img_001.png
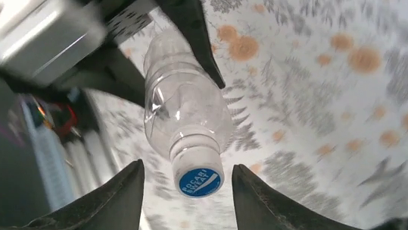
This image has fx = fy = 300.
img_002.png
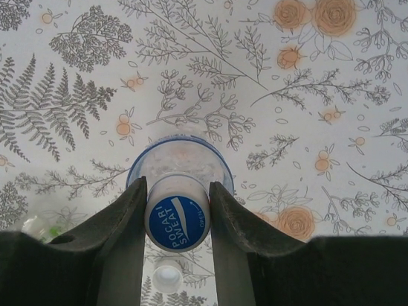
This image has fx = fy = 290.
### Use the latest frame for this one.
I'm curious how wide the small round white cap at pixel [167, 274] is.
1.2 inches.

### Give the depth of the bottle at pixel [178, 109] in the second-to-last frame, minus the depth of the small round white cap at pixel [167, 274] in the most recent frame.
-4.1 inches.

